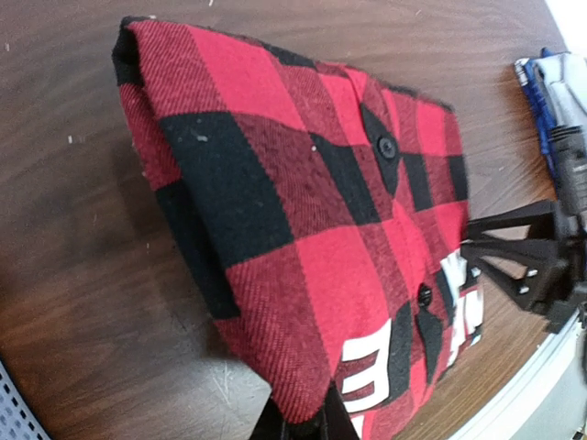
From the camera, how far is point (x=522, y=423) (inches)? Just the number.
13.3

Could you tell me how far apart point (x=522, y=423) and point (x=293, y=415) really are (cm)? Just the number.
51.7

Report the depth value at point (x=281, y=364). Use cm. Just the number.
6.5

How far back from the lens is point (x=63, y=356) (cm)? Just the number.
15.6

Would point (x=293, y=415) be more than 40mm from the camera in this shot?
Yes

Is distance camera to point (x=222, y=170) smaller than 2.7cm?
No

